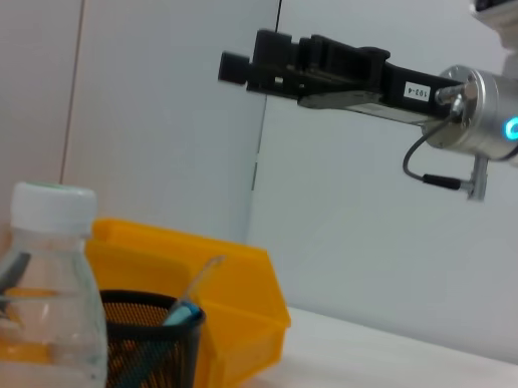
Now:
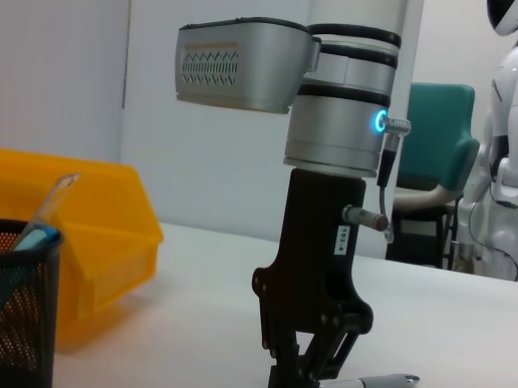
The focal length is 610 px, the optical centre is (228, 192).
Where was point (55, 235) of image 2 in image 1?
[198, 313]
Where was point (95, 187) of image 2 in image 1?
[228, 267]
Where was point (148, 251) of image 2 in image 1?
[275, 335]
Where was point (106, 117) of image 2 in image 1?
[238, 198]
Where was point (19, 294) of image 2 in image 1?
[162, 368]
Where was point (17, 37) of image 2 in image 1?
[167, 123]
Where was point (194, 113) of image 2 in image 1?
[323, 199]
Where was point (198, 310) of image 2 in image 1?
out of view
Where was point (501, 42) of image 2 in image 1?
out of view
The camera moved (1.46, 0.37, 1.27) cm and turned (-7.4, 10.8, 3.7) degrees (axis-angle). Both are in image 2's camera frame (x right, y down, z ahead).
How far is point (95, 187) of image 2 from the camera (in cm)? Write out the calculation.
In image 1: (228, 267)
Lens distortion: small
With the camera's turn undone = (228, 267) rotated by (7.4, -10.8, -3.7) degrees = (114, 192)
Shift in x = 114 − 95 = 19 px
Pixels from centre = 114 − 228 = -114 px
Depth = (focal length × move right − pixels from centre × move ahead) / shift = (610 × 1.46 − (-114) × 1.27) / 19 = (890.6 − (-144.78)) / 19 = 1035.38 / 19 = 54.5 cm
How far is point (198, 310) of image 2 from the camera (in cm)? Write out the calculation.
In image 1: out of view, so can't triangulate
Depth by eye ≈ 55.5 cm
